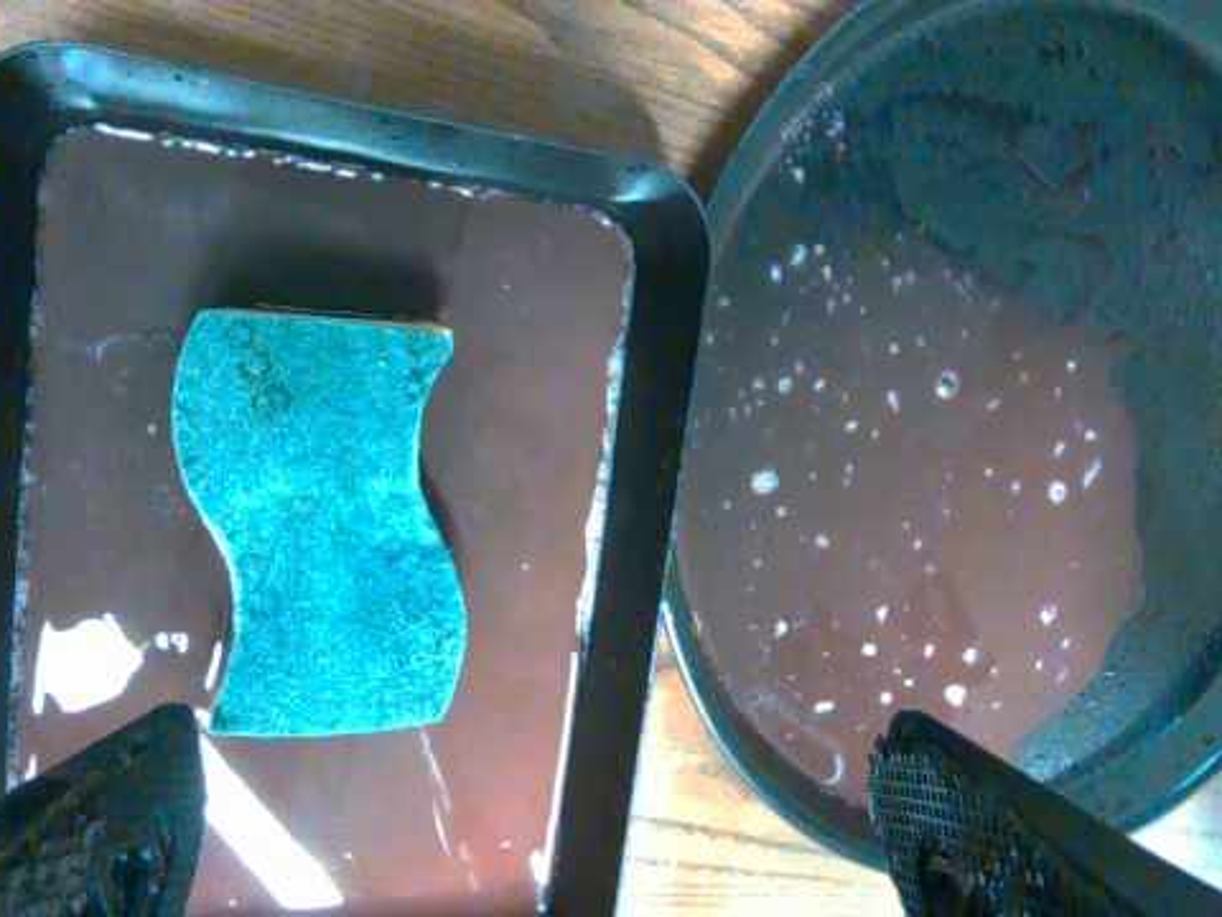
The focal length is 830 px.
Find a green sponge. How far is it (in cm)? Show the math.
Position in the image: (299, 390)
Opposite edges: (307, 316), (330, 733)
Span in pixels = √((330 − 307)² + (733 − 316)²) = 418 px
Physical span ≈ 11.4 cm
Distance from the camera = focal length × physical span ÷ span in pixels = 830 × 11.4 ÷ 418 = 22.6 cm
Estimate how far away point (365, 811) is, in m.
0.269
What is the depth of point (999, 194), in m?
0.300
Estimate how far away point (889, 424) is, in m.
0.303
